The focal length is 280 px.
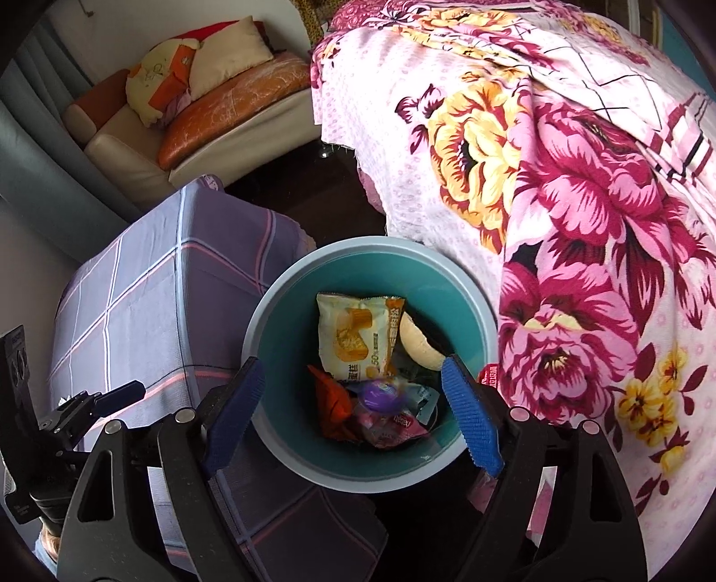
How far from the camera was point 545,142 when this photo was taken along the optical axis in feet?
0.391

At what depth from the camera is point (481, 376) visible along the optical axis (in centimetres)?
20.3

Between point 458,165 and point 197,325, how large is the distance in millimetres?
261

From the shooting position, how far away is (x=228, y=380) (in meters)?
0.235

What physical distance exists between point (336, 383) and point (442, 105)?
287 millimetres

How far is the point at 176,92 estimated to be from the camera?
0.809 metres

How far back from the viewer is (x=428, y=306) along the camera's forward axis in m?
0.321

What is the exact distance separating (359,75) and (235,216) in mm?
263

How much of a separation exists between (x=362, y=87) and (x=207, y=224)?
25.4 cm

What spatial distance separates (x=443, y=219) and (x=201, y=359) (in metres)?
0.254

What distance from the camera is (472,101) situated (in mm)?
152

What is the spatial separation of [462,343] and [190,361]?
0.273m

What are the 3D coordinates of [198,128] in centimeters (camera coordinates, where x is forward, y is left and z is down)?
(71.9, 53.1, -55.2)

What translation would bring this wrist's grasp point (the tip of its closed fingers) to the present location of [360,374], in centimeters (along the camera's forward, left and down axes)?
(18.3, -0.8, 6.3)

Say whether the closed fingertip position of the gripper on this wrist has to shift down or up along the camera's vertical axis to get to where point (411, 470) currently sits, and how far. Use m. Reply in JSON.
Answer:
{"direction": "down", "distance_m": 0.103}

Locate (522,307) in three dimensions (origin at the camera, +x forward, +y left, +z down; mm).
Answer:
(140, -100, 11)

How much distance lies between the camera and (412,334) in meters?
0.318

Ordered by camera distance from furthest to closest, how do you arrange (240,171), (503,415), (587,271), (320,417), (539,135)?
1. (240,171)
2. (320,417)
3. (539,135)
4. (587,271)
5. (503,415)

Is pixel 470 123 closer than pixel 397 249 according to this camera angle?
Yes

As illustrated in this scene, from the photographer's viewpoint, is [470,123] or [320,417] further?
[320,417]

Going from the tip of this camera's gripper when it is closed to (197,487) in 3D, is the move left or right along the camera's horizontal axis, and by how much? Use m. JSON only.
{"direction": "left", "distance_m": 0.038}

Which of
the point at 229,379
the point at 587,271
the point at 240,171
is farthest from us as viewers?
the point at 240,171

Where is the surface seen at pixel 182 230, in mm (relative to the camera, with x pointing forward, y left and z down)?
(286, 209, -71)

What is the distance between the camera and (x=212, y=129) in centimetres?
72.1

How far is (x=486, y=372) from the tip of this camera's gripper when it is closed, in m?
0.123

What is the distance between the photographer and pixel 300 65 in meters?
0.734

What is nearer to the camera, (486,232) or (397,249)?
(486,232)
